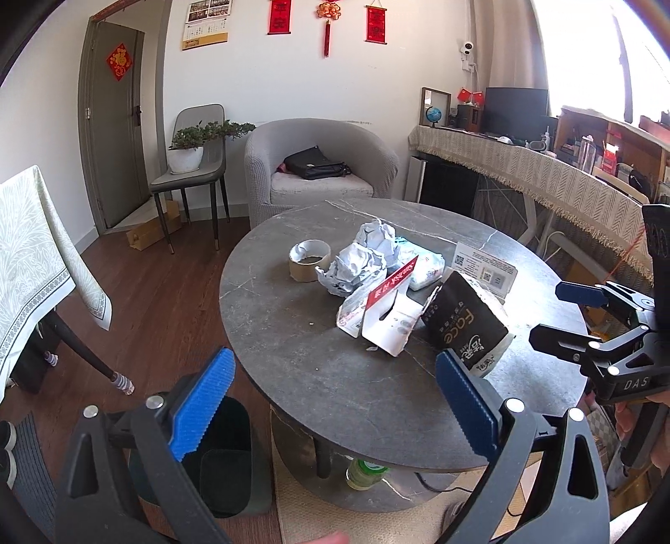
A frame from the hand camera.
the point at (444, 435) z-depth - 13 cm
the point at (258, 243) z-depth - 32 cm
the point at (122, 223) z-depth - 169 cm
